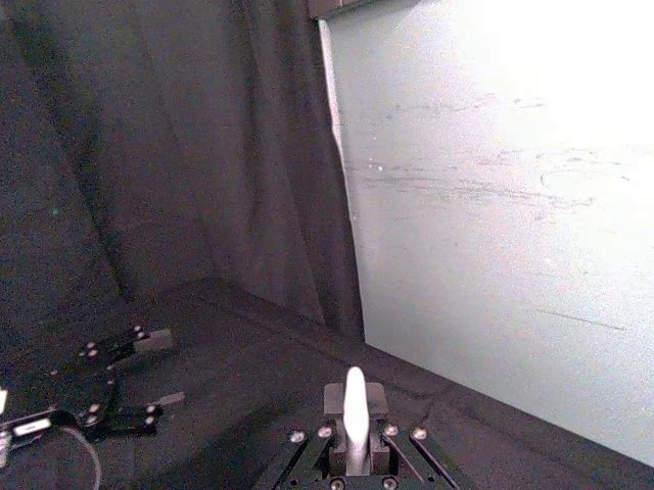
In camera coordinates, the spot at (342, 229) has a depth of 886 millimeters.
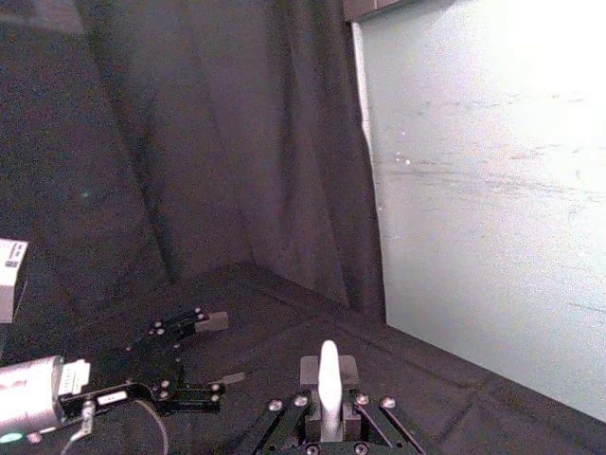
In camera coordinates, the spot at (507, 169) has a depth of 642 millimeters.
